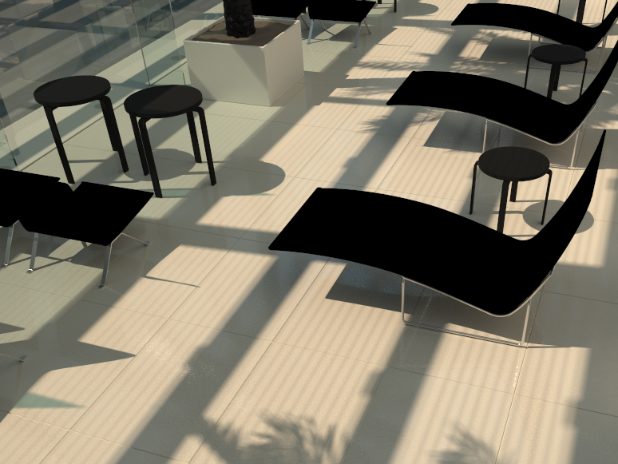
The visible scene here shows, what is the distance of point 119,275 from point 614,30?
7.74 m

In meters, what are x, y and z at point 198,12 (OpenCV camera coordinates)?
(-1.44, -2.83, 9.90)

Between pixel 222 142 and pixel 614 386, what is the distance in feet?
15.7

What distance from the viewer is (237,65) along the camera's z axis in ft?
26.9

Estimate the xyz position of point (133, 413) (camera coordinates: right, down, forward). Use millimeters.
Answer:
(-1081, 1108, 4213)

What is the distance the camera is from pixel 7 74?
23.0 ft

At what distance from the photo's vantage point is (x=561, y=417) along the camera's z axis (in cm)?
393

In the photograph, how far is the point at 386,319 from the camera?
483 cm

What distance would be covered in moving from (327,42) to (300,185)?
4113 millimetres

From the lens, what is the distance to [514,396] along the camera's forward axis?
161 inches

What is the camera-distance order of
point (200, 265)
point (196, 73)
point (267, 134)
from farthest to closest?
1. point (196, 73)
2. point (267, 134)
3. point (200, 265)

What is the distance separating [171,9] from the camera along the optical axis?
844 centimetres

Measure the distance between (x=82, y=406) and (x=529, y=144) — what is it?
4948 millimetres

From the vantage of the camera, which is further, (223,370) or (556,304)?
(556,304)

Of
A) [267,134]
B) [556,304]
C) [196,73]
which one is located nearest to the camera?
[556,304]

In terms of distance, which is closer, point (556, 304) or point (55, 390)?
point (55, 390)

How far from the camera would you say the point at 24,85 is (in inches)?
284

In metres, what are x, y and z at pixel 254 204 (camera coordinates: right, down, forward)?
(-0.48, -0.23, 6.36)

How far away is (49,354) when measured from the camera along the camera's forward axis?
15.6 ft

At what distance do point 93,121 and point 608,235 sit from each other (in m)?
5.58

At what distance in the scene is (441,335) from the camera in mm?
4649

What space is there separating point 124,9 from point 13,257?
3.75 metres

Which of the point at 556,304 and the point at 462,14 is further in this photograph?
the point at 462,14
